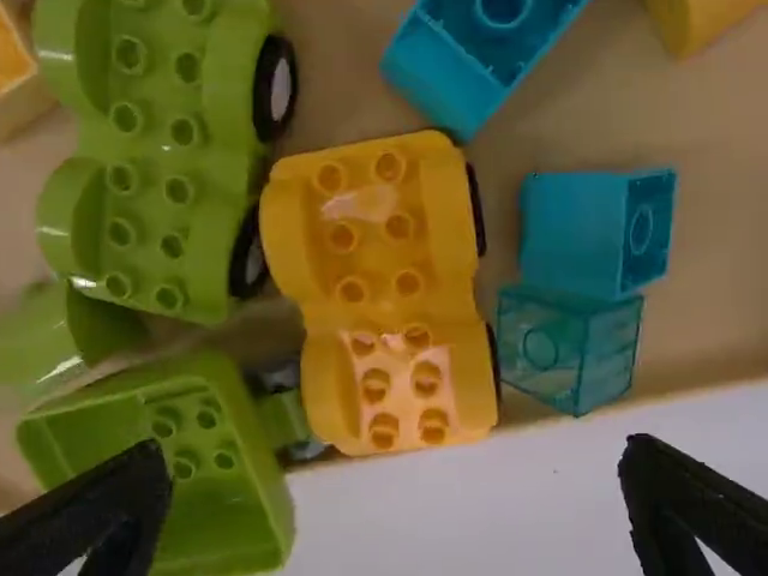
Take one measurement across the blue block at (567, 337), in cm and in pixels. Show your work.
Physical size ~ 3.5 cm
Edges: (561, 411), (571, 296)
Apparent size = sqrt((571 - 561)**2 + (411 - 296)**2) = 115 px
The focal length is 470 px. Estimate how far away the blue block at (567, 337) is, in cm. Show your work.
Distance = focal length * physical size / apparent size = 470 * 3.5 / 115 = 14.3 cm
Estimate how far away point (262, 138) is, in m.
0.130
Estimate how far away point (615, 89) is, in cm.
13.7
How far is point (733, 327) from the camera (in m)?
0.153
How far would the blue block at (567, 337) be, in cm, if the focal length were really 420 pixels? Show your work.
Distance = focal length * physical size / apparent size = 420 * 3.5 / 115 = 12.8 cm
